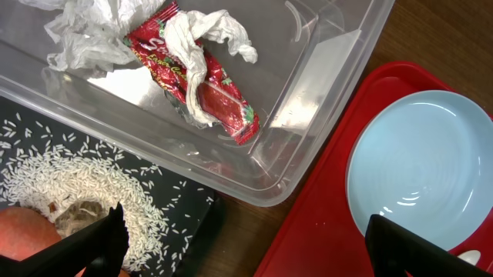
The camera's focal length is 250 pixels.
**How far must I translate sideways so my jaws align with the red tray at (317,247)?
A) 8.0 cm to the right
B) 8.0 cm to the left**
A

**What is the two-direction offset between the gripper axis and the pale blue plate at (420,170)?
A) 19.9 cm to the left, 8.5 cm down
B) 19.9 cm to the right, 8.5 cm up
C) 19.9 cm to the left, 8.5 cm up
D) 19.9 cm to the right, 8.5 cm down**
D

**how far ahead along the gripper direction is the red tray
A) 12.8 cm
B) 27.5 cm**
A

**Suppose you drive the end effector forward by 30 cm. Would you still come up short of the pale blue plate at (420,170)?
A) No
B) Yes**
A

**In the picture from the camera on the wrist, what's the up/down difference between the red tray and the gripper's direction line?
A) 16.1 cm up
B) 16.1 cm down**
B

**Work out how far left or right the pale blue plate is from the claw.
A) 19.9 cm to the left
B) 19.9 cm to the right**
B

